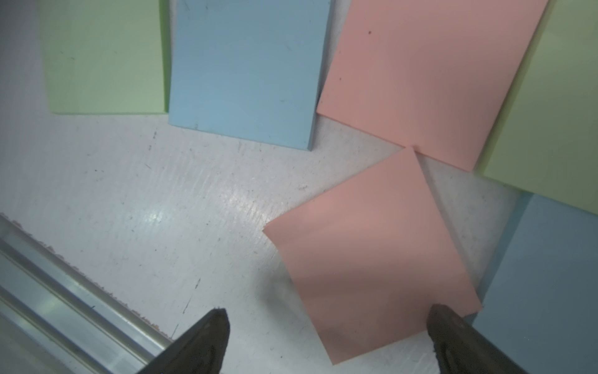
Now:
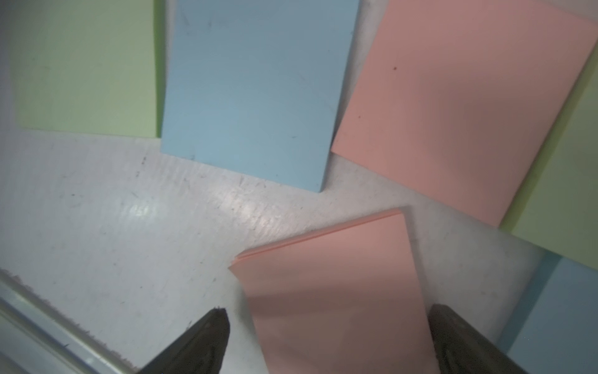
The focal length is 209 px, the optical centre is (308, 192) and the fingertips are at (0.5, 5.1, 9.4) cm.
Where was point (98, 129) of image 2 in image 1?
[115, 108]
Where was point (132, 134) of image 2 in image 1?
[143, 110]
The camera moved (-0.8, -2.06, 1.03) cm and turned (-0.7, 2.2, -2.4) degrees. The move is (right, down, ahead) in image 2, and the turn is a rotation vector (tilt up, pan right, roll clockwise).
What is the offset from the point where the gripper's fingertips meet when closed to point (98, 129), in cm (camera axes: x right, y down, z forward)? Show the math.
In image 1: (115, 108)
Lens distortion: small, but non-square pixels can throw off triangulation
Depth by eye ≈ 10.3 cm
Right of the camera ≈ -10.4 cm
Down from the camera ≈ -2.9 cm
Offset = (right, down, depth) - fingertips = (-10.4, -2.9, 10.3) - (0.5, 5.1, 9.4) = (-10.9, -8.0, 0.9) cm
Would the fingertips close on that exact spot? no
